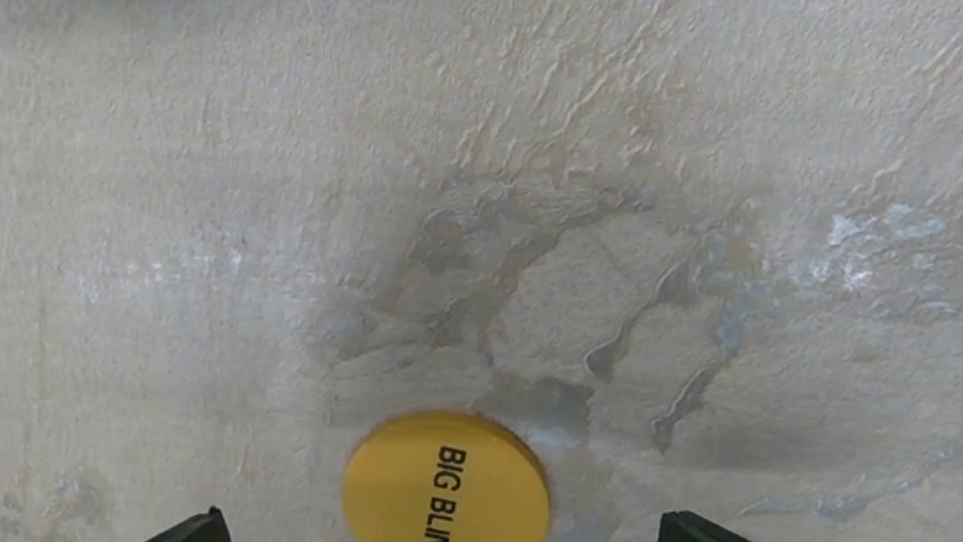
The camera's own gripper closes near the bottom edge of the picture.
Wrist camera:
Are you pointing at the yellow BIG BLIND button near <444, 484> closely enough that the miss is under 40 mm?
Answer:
Yep.
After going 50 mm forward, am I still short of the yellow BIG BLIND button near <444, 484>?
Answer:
Nope.
